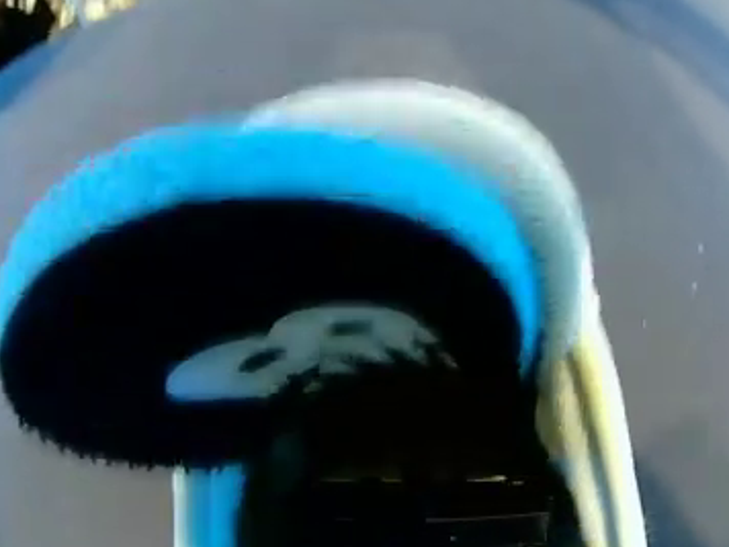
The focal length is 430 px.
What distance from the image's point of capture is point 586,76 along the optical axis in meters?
0.187

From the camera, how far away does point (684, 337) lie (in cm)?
13.8

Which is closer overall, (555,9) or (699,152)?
(699,152)

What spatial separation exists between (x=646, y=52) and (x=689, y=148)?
75mm

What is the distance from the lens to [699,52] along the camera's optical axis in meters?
0.197

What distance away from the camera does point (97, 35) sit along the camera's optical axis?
0.236m

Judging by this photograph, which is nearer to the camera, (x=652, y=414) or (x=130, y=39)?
(x=652, y=414)

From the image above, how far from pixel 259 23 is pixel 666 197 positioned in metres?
0.235

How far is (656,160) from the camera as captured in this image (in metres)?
0.167

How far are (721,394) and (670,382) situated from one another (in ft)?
0.097

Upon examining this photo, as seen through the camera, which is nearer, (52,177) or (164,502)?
(164,502)

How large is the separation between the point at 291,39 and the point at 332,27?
0.076 ft

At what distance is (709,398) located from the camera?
0.419 feet

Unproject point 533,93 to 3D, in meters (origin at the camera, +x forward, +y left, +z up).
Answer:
(0.184, -0.079, 0.087)

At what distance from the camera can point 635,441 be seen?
12.7 cm

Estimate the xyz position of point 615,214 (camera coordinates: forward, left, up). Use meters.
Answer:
(0.158, -0.104, 0.025)

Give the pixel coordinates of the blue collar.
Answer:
(275, 171)

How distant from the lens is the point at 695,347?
13.6cm
